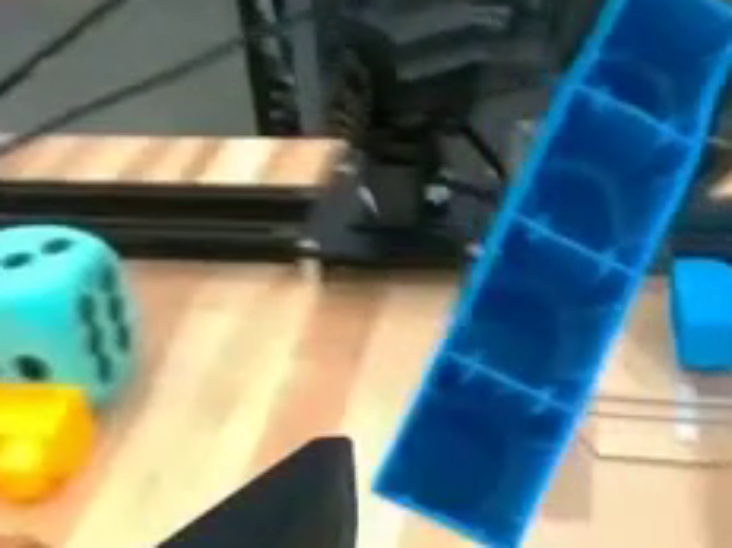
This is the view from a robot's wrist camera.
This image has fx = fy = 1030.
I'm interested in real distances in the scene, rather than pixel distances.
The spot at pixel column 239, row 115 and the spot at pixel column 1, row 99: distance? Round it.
Just about 86 cm.
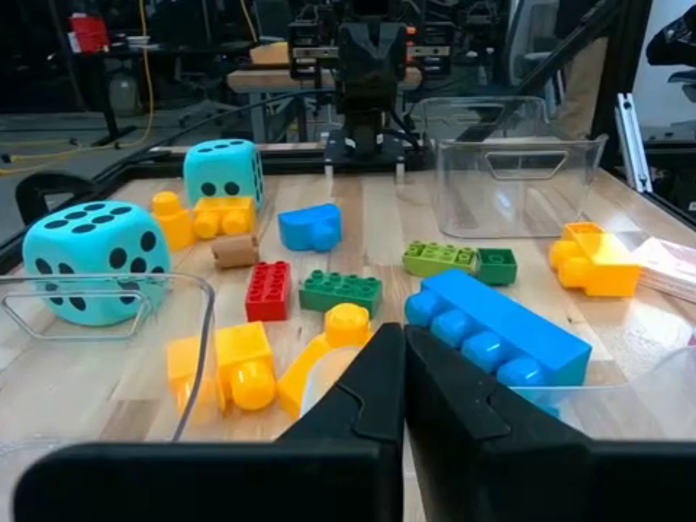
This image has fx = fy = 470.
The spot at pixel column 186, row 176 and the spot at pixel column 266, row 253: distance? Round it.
Just about 15 cm.
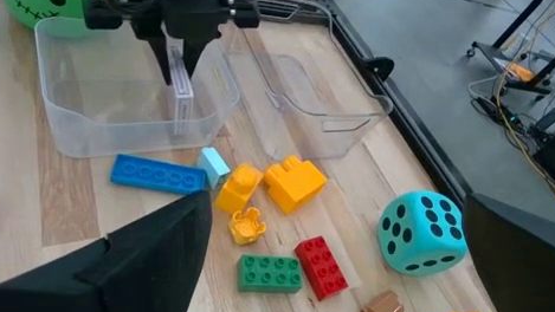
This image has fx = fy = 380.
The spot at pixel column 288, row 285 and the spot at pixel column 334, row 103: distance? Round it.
Just about 36 cm.
